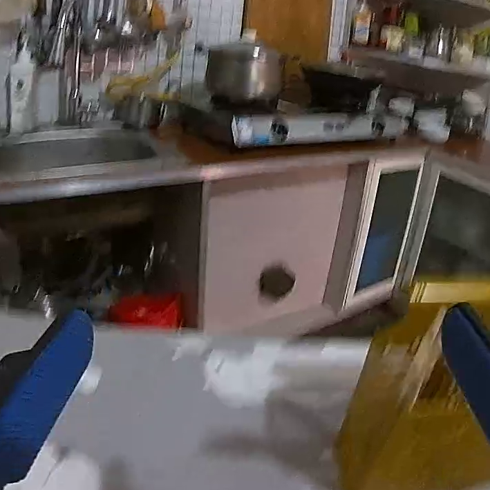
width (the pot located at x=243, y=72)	23.1 centimeters
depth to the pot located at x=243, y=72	119.9 centimeters
